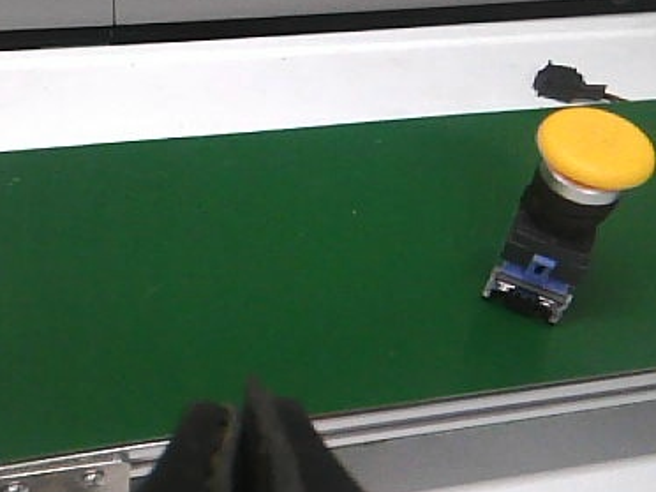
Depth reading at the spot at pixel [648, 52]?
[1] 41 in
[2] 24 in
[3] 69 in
2
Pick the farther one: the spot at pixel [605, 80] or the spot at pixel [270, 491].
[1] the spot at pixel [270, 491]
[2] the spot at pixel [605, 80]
2
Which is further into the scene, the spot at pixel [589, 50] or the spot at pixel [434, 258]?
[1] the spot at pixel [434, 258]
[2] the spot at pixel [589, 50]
2
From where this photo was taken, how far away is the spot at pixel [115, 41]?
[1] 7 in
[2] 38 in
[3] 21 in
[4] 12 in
3
